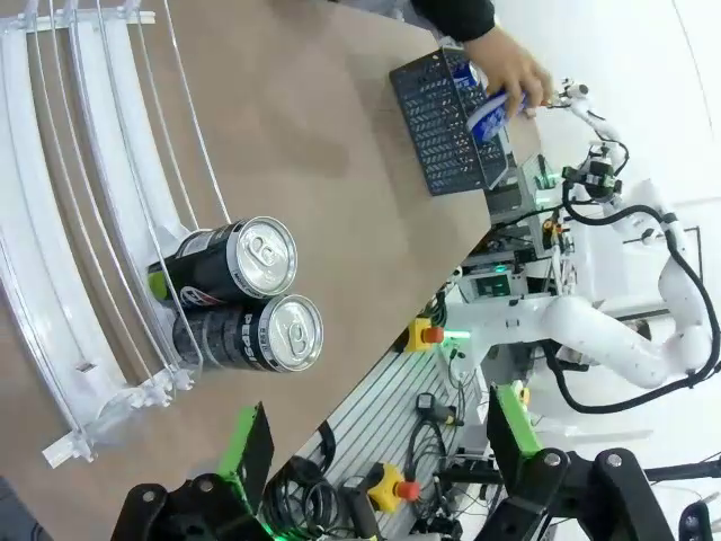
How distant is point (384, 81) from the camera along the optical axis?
0.733 m

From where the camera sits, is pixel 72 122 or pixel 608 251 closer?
pixel 72 122

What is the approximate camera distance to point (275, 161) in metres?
0.485

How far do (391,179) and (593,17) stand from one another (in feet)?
12.249

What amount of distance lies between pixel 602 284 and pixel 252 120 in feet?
9.076

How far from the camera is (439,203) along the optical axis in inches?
34.13

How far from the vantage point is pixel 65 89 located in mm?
267

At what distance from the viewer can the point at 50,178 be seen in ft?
0.858

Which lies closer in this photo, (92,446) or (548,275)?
(92,446)

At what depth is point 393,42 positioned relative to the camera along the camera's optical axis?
2.606 feet

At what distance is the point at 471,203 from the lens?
1.027 meters

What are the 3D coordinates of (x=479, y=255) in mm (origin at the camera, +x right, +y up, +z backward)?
(838, 156, -2817)

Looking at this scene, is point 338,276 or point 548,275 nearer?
point 338,276

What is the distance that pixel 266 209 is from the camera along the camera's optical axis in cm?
46.9

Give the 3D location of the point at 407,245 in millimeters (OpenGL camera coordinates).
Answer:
(83, 58, -727)

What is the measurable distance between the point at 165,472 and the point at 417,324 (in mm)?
647

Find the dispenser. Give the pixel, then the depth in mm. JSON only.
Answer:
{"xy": [114, 192], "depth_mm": 309}

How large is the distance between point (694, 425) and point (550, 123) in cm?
296.8
